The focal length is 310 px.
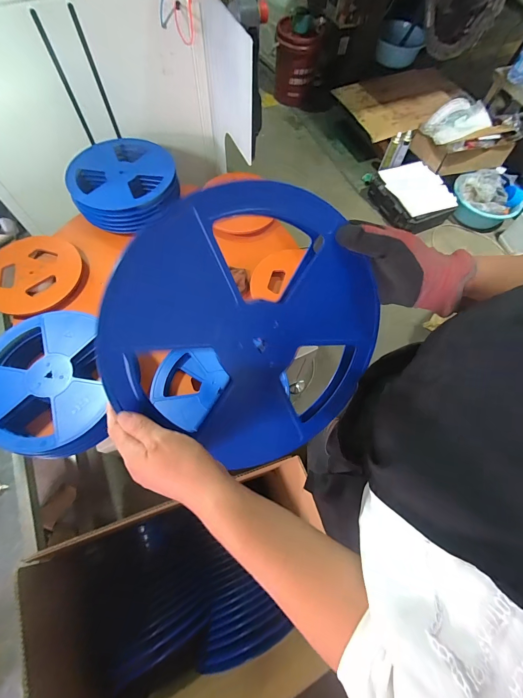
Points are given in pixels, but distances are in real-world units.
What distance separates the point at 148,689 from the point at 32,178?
147.5cm

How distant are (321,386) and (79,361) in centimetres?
92.2

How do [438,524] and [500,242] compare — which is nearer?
[438,524]

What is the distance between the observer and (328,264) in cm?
35.0

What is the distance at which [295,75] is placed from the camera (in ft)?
6.31

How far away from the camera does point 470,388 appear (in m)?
0.22

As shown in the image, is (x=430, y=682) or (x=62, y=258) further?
(x=62, y=258)

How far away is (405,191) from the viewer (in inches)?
64.44

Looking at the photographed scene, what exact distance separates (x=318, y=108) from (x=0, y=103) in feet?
6.33

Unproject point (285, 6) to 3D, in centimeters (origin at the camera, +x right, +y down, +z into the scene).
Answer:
(14.8, -209.9, 189.6)

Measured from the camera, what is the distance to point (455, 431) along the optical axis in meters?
0.21

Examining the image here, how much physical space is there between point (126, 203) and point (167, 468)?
33.73 inches

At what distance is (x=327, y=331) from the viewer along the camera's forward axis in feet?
1.24

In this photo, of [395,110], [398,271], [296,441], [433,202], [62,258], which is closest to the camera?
[398,271]

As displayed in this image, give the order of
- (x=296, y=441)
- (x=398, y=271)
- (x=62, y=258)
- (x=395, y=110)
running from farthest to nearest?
1. (x=395, y=110)
2. (x=62, y=258)
3. (x=296, y=441)
4. (x=398, y=271)

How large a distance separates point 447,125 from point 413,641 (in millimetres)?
2206

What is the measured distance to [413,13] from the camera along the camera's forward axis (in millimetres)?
1853

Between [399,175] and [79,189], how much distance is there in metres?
1.60

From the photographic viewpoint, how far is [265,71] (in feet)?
6.95

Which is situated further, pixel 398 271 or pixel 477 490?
pixel 398 271

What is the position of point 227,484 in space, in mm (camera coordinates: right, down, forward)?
(-30, 122, 278)

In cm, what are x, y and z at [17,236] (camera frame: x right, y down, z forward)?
(-120.2, -55.2, 151.9)

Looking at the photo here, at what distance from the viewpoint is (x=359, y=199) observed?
178.1cm
